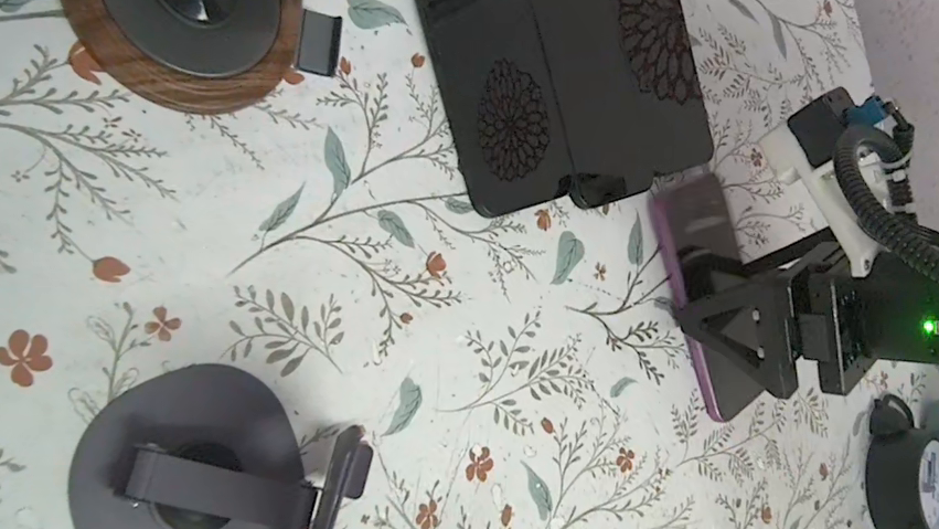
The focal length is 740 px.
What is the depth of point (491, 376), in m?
0.377
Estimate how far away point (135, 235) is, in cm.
28.1
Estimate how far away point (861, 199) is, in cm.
38.8
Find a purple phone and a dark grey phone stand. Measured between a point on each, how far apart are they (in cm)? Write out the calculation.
Purple phone: pixel (691, 217), depth ≈ 48.0 cm
Dark grey phone stand: pixel (190, 493), depth ≈ 26.5 cm
Gap across the image ≈ 25.6 cm
Depth gap = 48.0 − 26.5 = 21.5 cm
Total distance = √(gap across the image² + depth gap²) = √(25.6² + 21.5²) = 33.4 cm
